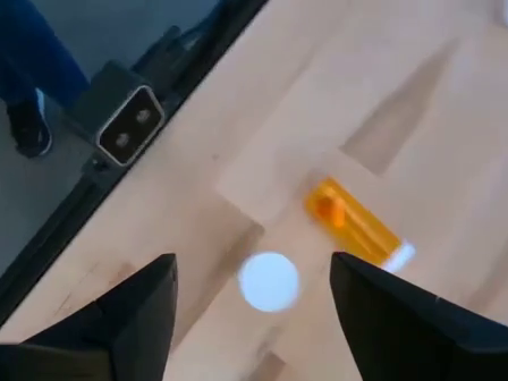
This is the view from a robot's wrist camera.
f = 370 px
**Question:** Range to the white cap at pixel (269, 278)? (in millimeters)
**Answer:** Around 162 mm

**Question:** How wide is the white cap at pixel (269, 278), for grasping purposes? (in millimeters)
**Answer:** Around 27 mm

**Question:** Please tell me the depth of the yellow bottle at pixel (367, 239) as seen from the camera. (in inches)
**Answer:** Around 8.1 in

